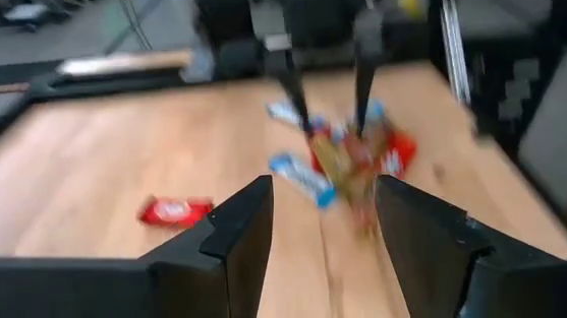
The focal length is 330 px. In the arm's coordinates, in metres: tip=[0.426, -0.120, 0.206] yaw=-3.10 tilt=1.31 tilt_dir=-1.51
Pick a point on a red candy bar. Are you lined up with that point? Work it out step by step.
Red candy bar: at (166, 211)
Spot straight below the gripper: below the image
Gap right in the image ≈ -0.163 m
Gap up in the image ≈ 0.170 m
Image right, in the arm's axes = (cos(yaw), sin(yaw)) = (cos(-3.10), sin(-3.10)) = (-0.999, -0.042)
Image up, in the arm's axes = (-sin(yaw), cos(yaw)) = (0.042, -0.999)
Move = gap right * image right + gap up * image up = -0.163 * (-0.999, -0.042) + 0.170 * (0.042, -0.999) = (0.170, -0.163) m
Target = tip + move = (0.426, -0.120) + (0.170, -0.163) = (0.596, -0.283) m
Length of the move = sqrt(0.170^2 + (-0.163)^2) = 0.236 m
Lined up (within 0.02 m)? 0.236 >= 0.02, so no
